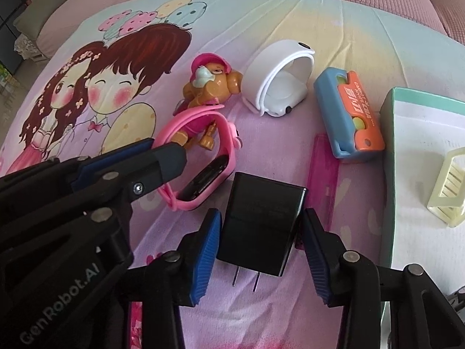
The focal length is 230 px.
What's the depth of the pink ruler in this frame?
Roughly 0.143 m.
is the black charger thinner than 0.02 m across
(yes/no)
No.
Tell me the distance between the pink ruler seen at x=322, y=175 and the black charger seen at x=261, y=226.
0.056 m or so.
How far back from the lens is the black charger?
I'd say 0.112 m.
